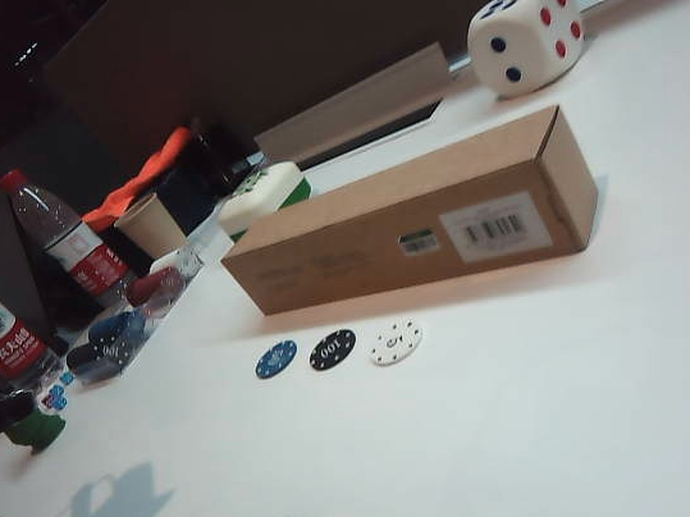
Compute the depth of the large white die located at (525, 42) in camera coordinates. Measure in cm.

~53.7 cm

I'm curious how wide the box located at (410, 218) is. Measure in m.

~0.090 m

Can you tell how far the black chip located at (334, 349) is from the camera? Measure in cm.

~41.4 cm

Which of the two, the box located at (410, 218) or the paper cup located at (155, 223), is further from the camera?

the paper cup

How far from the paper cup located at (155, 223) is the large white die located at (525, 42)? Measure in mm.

~539 mm

